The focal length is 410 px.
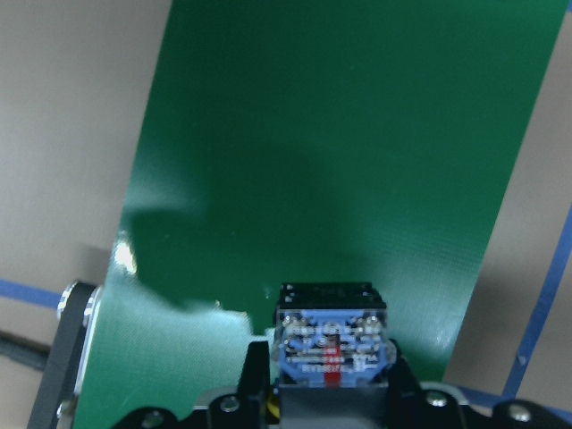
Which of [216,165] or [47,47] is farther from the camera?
[47,47]

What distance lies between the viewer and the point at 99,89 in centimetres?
22.5

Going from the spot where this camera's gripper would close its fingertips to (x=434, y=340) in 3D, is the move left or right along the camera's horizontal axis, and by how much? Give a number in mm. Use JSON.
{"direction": "right", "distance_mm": 50}

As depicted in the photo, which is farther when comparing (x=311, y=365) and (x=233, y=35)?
(x=233, y=35)

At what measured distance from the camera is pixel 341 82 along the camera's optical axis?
0.528ft

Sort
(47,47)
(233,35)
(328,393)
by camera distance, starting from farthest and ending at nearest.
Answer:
(47,47) > (233,35) > (328,393)

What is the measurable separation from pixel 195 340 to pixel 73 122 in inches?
5.52

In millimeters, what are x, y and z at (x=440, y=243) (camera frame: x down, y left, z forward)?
(11, -62, 171)

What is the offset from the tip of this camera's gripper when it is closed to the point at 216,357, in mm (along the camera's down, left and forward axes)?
(2, 43, 14)

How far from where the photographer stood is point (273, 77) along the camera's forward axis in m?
0.160

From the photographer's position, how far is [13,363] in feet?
0.801

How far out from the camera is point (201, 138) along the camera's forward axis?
0.530ft

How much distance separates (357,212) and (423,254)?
33 mm

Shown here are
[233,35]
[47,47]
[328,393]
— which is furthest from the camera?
[47,47]

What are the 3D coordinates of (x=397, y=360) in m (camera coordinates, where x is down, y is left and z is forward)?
(0.048, -0.036, 0.138)

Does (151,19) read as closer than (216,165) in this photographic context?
No

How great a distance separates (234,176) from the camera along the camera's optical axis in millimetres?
164

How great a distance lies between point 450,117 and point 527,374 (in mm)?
194

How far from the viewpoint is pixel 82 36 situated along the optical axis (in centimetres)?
22.1

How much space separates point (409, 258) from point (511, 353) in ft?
0.478

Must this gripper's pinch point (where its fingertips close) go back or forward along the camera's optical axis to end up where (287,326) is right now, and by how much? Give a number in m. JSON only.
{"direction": "back", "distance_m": 0.031}

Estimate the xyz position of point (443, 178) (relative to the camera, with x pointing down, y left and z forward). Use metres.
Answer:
(-0.015, -0.063, 0.167)

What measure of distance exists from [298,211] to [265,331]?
2.05 inches

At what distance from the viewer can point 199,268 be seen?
0.554 feet

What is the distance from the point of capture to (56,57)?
0.727 feet

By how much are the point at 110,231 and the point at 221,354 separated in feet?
0.354

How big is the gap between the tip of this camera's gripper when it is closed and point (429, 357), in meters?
0.051
